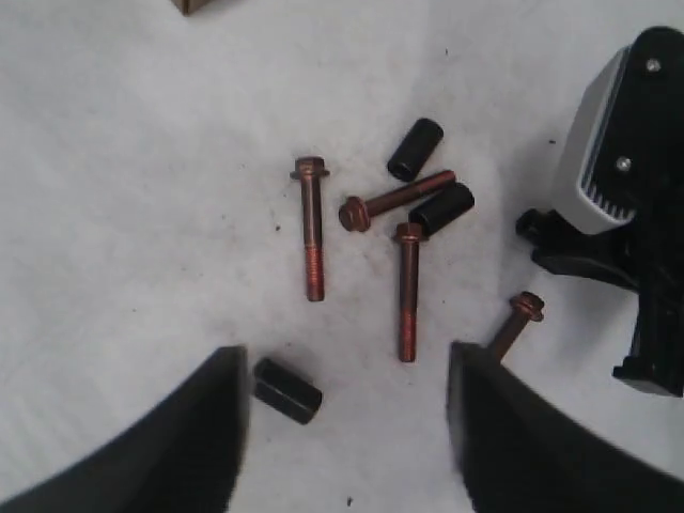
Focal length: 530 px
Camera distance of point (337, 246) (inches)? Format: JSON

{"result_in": 11.0}

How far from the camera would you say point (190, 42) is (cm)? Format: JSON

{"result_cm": 26.9}

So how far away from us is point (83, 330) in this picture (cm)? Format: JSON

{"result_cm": 23.4}

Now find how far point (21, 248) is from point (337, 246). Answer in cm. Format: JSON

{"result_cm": 14.4}

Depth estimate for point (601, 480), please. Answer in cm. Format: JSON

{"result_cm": 6.6}

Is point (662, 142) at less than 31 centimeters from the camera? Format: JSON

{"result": true}

